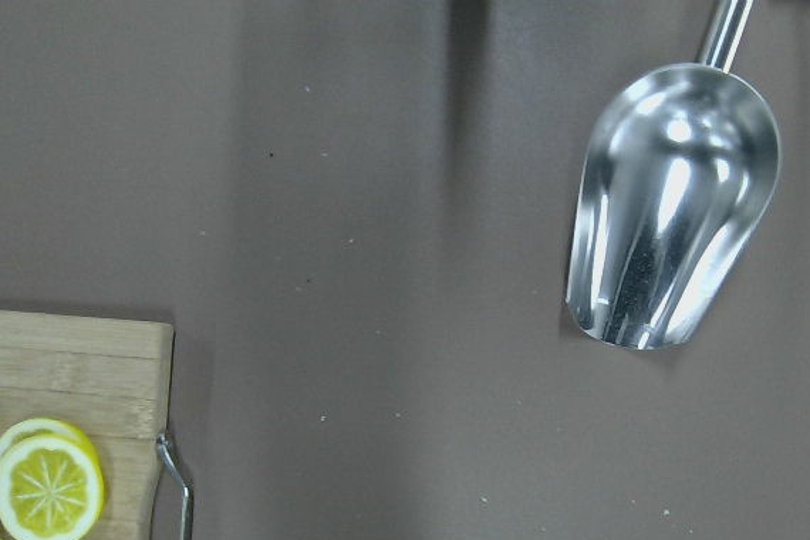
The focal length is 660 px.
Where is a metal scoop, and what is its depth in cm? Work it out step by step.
Location: (684, 152)
Edges: (587, 152), (772, 191)
Size in the image = sqrt((772 - 587)^2 + (191 - 152)^2) = 189 px
True size: about 9.7 cm
Depth = focal length * true size / size in the image = 660 * 9.7 / 189 = 33.9 cm
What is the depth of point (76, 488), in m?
0.345
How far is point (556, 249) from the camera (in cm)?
37.5
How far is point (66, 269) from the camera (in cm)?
38.2
